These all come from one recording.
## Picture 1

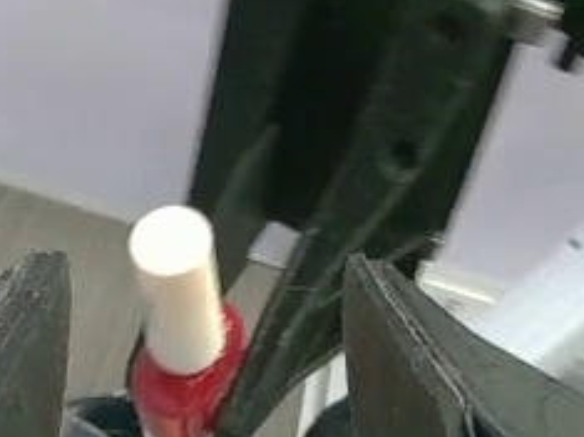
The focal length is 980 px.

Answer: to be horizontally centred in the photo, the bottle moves right.
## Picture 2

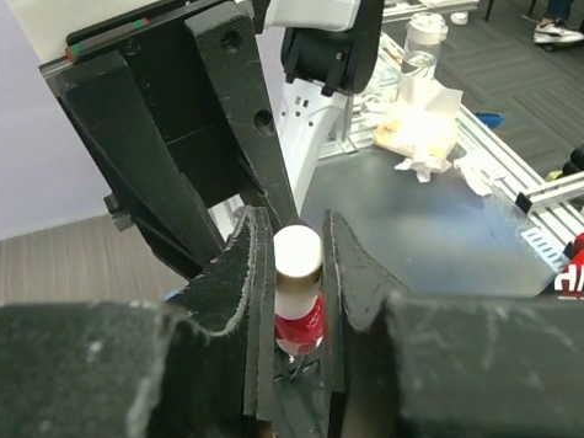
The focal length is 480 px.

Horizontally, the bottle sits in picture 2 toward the right.
